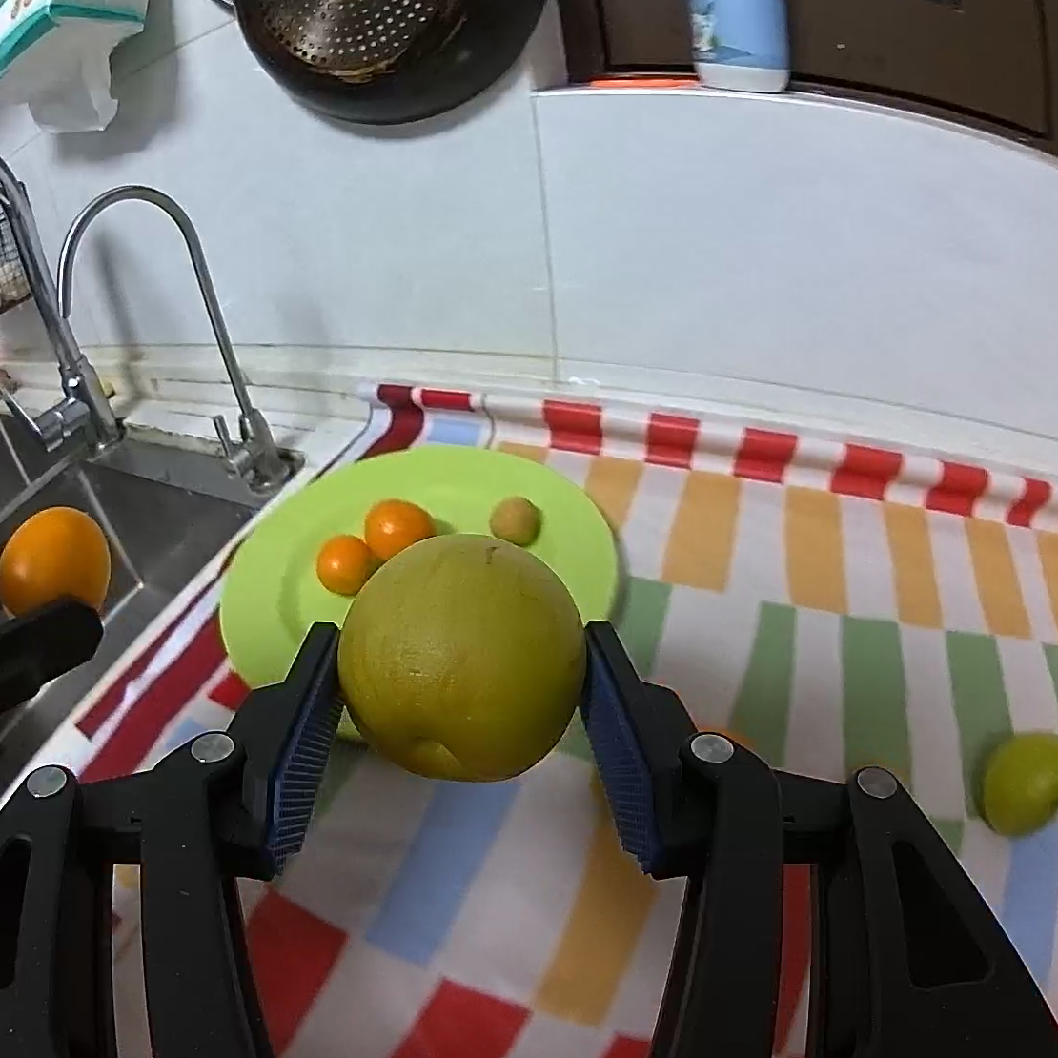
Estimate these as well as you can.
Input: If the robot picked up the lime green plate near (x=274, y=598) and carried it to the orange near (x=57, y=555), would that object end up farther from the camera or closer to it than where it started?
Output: closer
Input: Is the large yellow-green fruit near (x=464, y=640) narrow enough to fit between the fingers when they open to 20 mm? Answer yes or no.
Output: no
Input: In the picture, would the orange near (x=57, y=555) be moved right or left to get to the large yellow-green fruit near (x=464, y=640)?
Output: right
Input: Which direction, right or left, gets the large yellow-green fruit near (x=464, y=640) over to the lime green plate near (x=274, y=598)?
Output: left
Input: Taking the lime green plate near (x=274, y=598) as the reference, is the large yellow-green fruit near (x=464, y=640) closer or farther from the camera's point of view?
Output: closer
